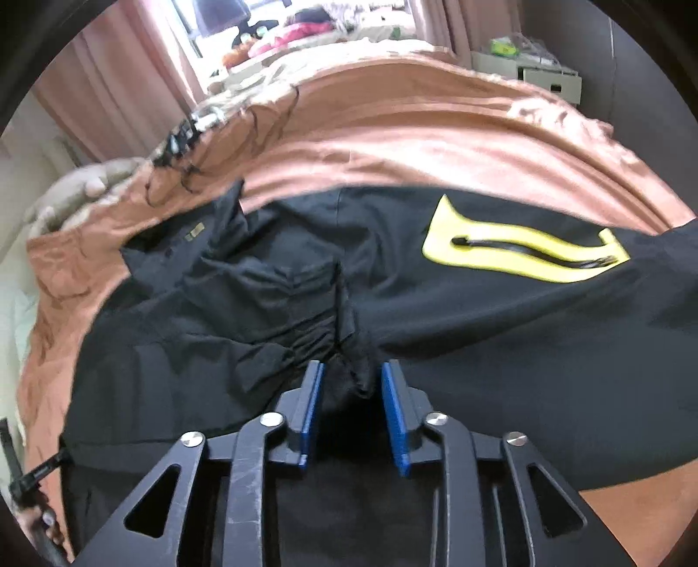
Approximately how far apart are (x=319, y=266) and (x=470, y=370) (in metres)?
0.120

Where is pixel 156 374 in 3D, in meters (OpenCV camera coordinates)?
(-0.183, 0.069, 0.194)

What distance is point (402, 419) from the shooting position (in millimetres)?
77

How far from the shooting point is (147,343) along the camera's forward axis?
0.710ft

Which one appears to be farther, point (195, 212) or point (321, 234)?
point (195, 212)

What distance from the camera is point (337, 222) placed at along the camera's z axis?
8.98 inches

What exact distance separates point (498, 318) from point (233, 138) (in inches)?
20.29

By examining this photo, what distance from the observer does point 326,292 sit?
167 millimetres

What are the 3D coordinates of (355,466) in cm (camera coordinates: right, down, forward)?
(0.1, 8.0, 11.3)

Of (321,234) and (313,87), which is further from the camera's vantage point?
(313,87)

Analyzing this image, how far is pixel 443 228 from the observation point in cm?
19.7

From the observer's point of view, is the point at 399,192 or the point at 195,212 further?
the point at 195,212

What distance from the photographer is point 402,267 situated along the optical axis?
0.617 ft

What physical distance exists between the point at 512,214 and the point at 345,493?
0.730 feet

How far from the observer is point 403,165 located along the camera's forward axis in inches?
10.16

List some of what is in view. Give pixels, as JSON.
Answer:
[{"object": "white nightstand", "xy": [550, 76]}, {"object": "grey plush toy", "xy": [79, 188]}]

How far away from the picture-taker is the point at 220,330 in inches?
7.40

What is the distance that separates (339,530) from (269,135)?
1.721ft
